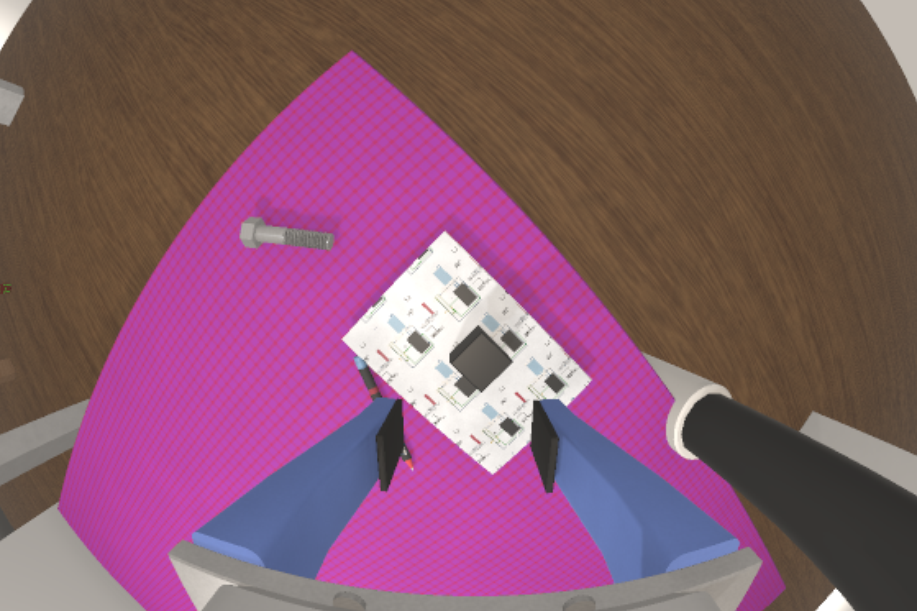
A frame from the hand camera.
Measured from the fingertips, the book located at <437, 326> is 6.9 in away.
Lining the jaws up with the bolt located at <281, 235> requires a translation of 6.5 in left and 3.7 in up.
The gap between the jaw tips and the pen located at <376, 391> is about 7.9 in.
To aim directly at the spot at pixel <455, 261>, the end effector must shift, in its own camera frame, up.
